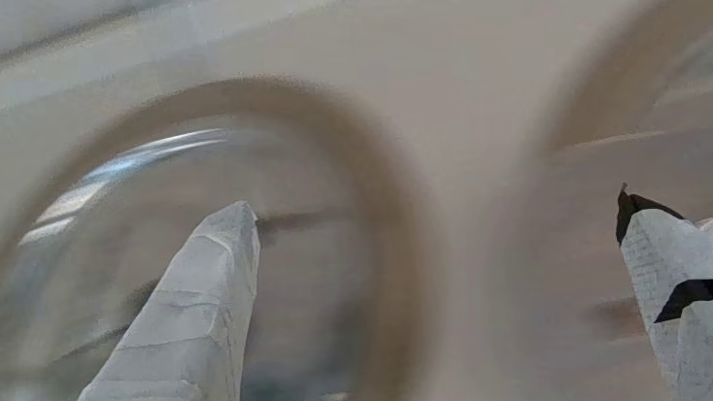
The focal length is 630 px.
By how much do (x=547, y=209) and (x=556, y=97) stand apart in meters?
0.06

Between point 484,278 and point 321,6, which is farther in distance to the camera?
point 321,6

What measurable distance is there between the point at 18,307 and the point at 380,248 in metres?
0.24

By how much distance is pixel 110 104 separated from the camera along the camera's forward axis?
0.45 meters

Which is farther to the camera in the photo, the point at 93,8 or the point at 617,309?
the point at 93,8

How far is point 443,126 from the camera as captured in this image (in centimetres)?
31.2

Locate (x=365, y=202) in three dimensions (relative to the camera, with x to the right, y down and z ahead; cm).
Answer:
(0.5, 0.1, 31.0)

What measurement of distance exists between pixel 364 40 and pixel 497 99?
97 mm

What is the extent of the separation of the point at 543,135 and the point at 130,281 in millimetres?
238

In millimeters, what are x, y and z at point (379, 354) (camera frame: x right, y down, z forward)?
(10, 68, 269)

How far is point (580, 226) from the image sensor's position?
0.25m

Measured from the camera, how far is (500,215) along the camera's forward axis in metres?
0.27

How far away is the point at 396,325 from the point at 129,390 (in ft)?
0.66

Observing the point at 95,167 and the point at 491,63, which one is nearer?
the point at 491,63

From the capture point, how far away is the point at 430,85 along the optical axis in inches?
12.91

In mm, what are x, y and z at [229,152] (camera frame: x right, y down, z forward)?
(-73, -27, 371)

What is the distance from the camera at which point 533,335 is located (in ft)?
0.79

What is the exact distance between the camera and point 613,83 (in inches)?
10.87

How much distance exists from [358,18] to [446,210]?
0.481 ft

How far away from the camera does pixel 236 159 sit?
366 millimetres

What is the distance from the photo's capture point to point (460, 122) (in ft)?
1.01

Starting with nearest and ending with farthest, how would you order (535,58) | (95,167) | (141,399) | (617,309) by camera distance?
(141,399) < (617,309) < (535,58) < (95,167)

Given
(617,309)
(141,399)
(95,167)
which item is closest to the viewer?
(141,399)
